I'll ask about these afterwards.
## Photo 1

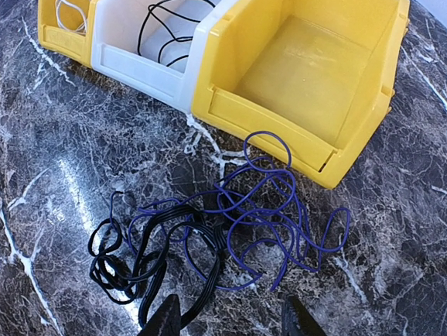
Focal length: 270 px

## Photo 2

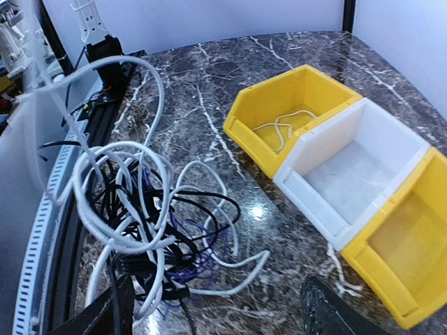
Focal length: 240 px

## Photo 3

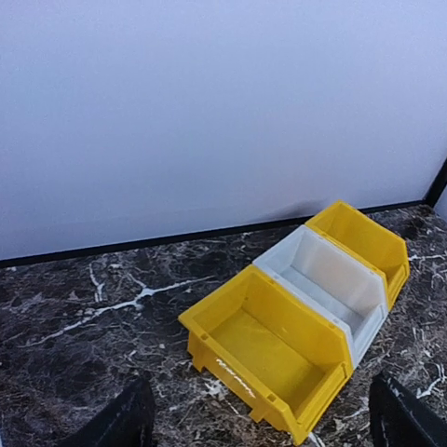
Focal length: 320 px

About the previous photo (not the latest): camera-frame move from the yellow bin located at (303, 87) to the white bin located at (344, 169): 3.5 centimeters to the right, 14.0 centimeters down and 6.5 centimeters back
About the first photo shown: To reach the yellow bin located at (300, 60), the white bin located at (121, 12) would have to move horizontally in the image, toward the right.
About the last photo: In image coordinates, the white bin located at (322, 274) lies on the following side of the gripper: right.
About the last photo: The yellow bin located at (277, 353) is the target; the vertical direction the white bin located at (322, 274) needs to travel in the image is down.
